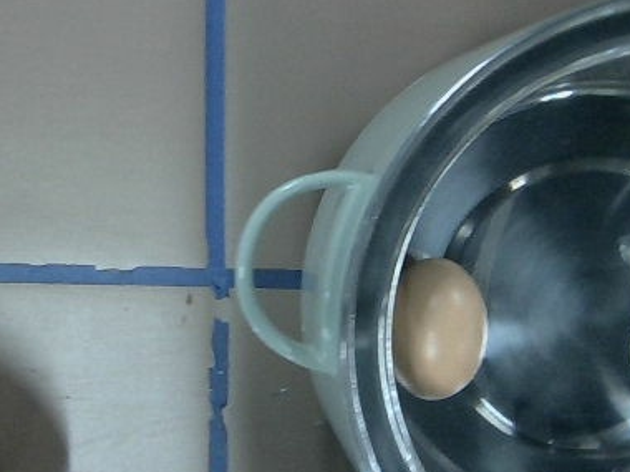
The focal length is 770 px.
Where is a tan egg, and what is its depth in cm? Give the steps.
Position in the image: (440, 307)
Endpoints: (440, 259), (440, 398)
Apparent size = 398 − 259 = 139 px
Physical size ≈ 5.7 cm
Depth = focal length × physical size / apparent size = 770 × 5.7 / 139 = 31.6 cm
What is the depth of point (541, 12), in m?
0.372
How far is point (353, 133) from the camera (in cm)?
38.2
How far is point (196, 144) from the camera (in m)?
0.387
